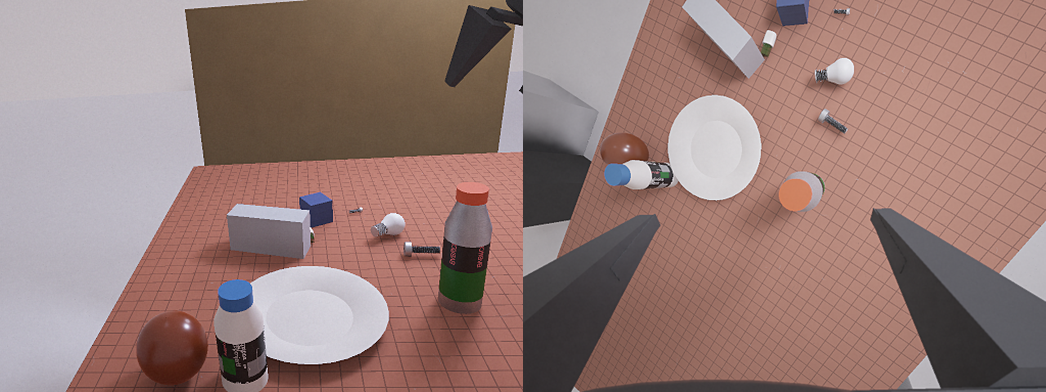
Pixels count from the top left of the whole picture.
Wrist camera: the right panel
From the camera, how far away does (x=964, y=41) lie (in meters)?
0.268

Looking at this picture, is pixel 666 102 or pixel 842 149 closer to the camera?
pixel 842 149

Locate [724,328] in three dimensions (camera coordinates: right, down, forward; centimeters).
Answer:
(-10.9, 24.2, 38.5)

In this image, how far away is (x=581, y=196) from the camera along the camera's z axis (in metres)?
0.435

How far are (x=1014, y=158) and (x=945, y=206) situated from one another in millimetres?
97

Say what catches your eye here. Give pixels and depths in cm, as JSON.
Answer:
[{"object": "plate", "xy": [714, 147], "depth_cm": 35.4}, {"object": "bottle", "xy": [801, 191], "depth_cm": 19.2}, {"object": "plug", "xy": [768, 43], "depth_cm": 31.1}, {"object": "cube", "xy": [792, 12], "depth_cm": 28.6}, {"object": "block", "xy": [725, 33], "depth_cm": 28.0}, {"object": "bolt", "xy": [831, 121], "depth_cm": 30.0}]

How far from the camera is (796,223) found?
0.338 m

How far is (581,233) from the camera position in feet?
1.457

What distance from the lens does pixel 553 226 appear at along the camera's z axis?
4.359ft

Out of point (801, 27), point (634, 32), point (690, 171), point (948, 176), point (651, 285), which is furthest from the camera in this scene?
point (634, 32)

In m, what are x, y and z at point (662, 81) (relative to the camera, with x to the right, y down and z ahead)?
(-0.215, -0.200, 0.369)

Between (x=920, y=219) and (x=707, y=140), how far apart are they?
35.1cm

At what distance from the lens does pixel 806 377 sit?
1.174ft

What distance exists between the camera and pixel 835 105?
1.014ft

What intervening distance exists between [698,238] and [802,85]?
12.33 inches

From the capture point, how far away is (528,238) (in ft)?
4.561

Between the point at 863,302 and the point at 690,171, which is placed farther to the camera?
the point at 690,171

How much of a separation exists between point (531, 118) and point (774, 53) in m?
1.298
